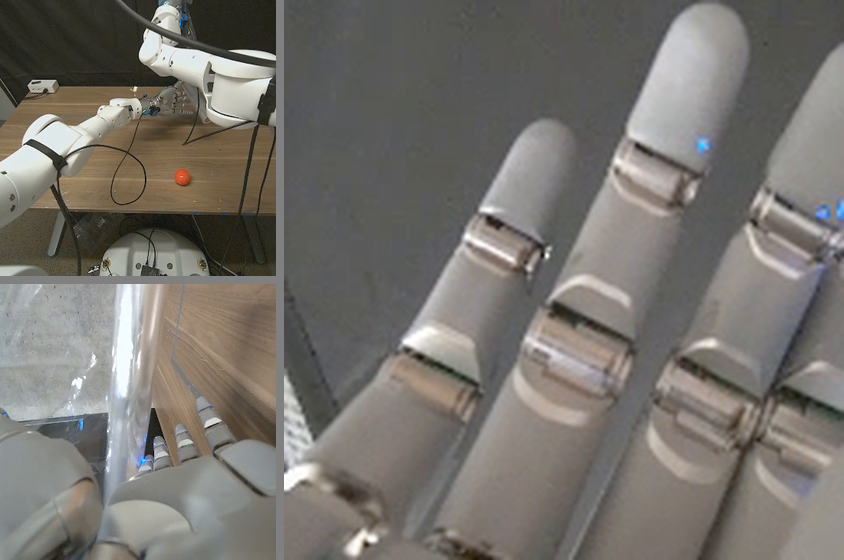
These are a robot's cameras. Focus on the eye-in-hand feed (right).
Query: Depth of the spot at [410, 228] from the viewer?
Result: ~0.496 m
Query: How far off is the spot at [727, 193] from whoever took this picture?
Result: ~0.366 m
Query: Estimate the distance between the camera and the spot at [754, 19].
Result: ~0.364 m
Query: Estimate the camera's range to the spot at [327, 366].
Result: ~0.540 m
Query: Give me the range from the camera to the spot at [435, 50].
Result: ~0.490 m
Query: I want to know how far the spot at [327, 314] is from the camera.
Result: ~0.542 m
